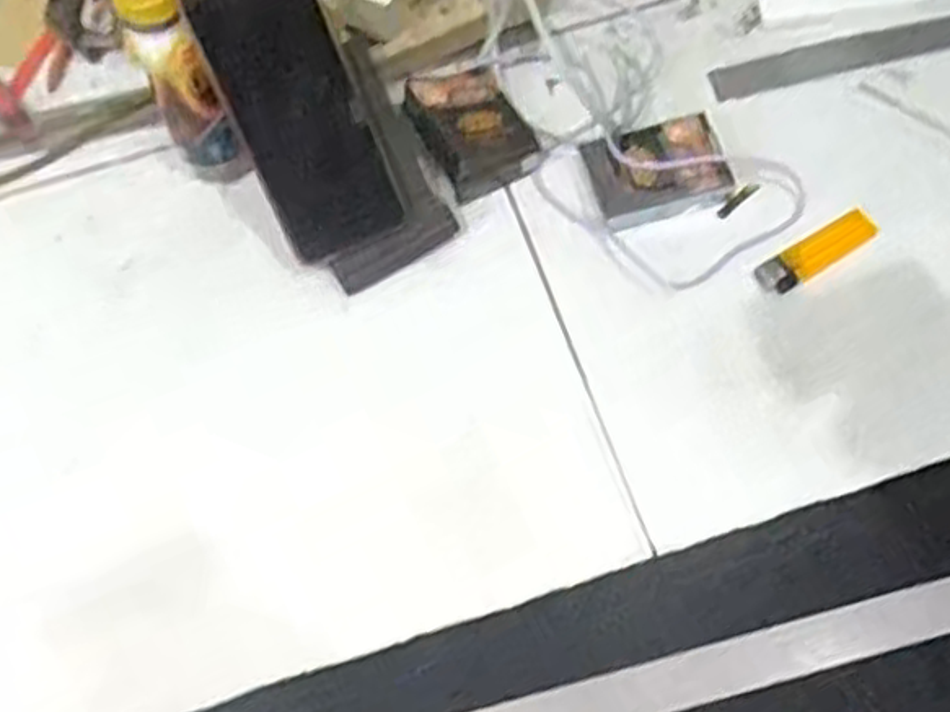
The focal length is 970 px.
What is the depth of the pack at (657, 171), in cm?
62.8
